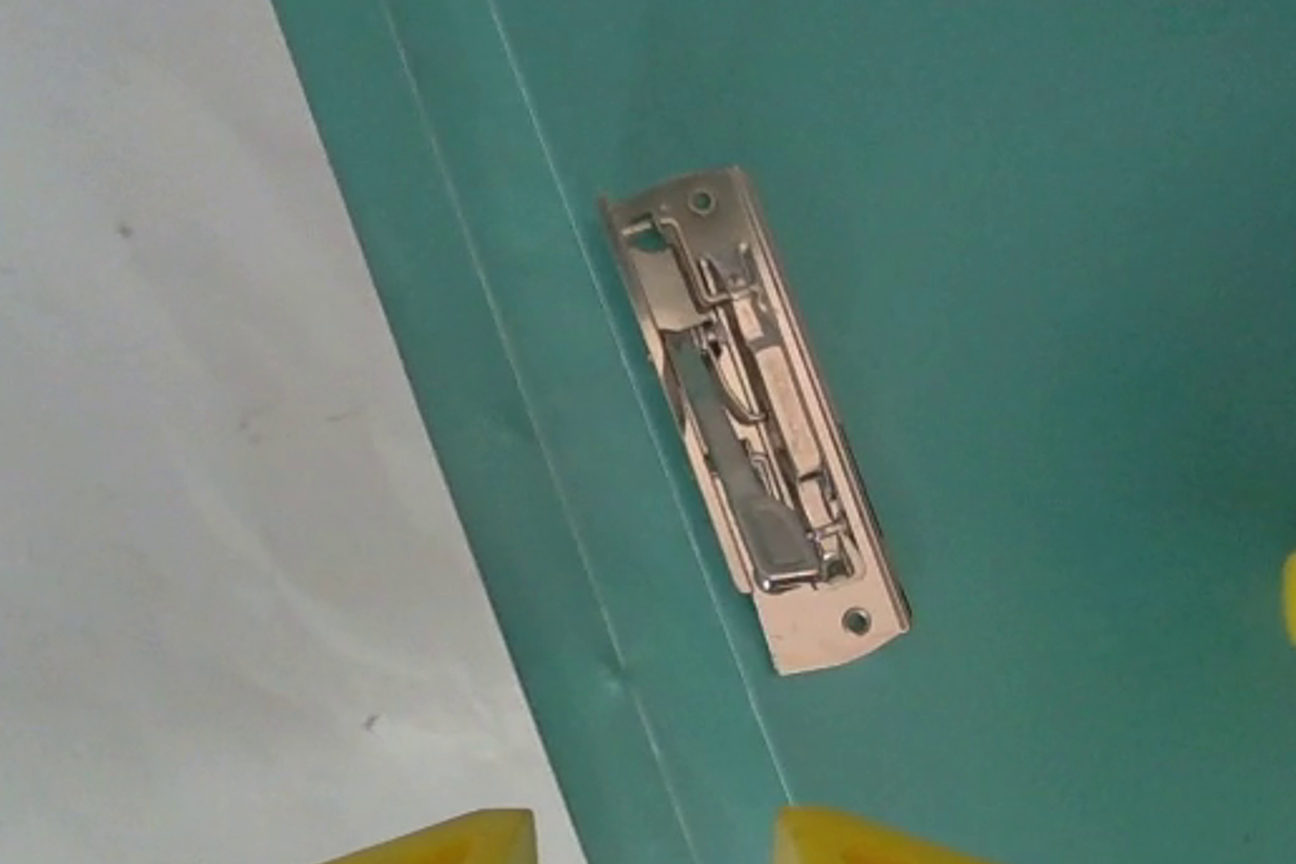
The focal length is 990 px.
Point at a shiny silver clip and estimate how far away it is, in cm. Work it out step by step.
Position in the image: (782, 488)
Edge pixels: (667, 181), (845, 659)
Size in pixels = sqrt((845 - 667)^2 + (659 - 181)^2) = 510 px
Actual size: about 10.0 cm
Depth = focal length * actual size / size in pixels = 990 * 10.0 / 510 = 19.4 cm
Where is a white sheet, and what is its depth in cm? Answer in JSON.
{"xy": [162, 641], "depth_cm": 17.2}
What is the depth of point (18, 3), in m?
0.181
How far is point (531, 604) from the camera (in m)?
0.182
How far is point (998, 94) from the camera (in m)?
0.210
